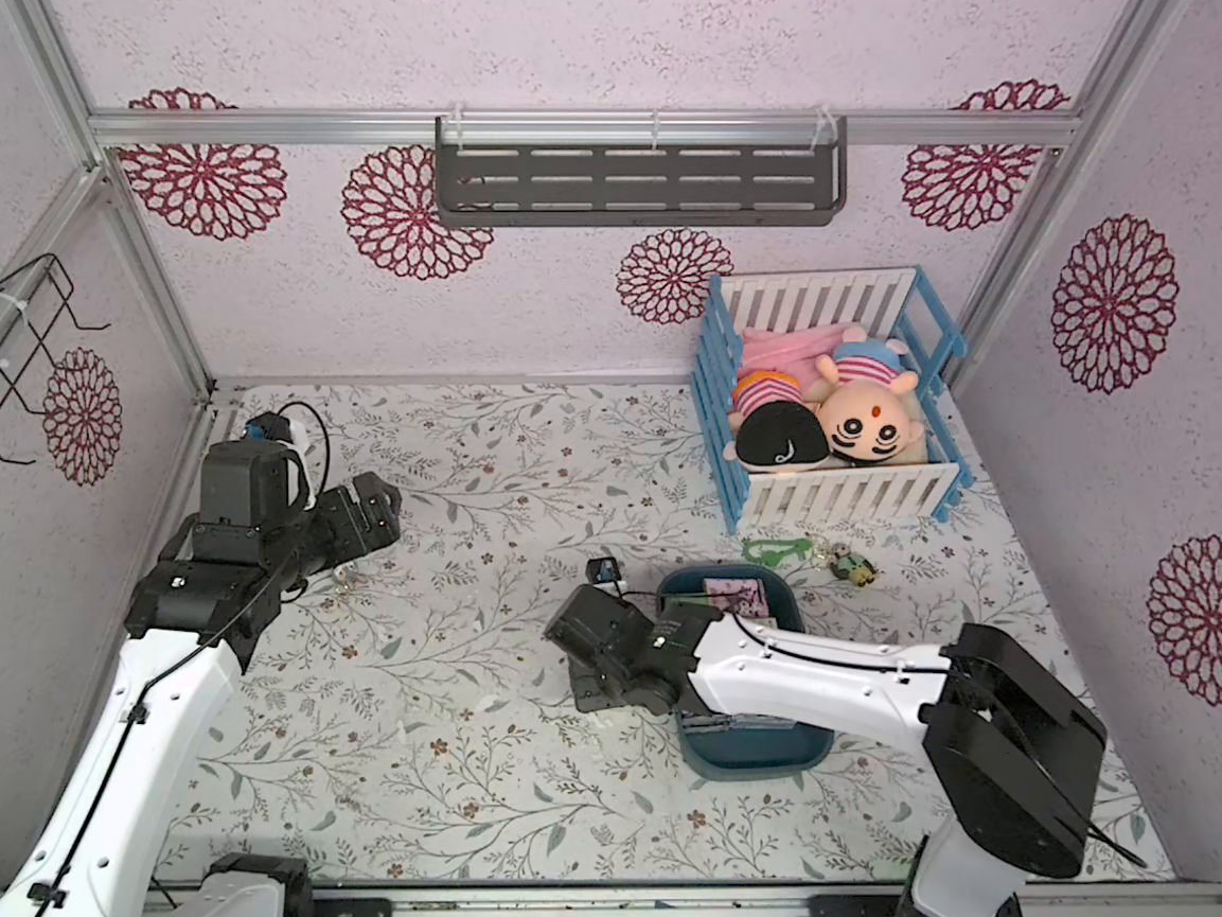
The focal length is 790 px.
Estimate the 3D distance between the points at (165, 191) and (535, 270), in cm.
50.0
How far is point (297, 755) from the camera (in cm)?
87.6
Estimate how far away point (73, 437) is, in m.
0.96
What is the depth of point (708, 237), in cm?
110.6
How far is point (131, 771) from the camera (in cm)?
44.3
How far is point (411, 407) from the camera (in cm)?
121.5
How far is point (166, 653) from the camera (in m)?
0.49
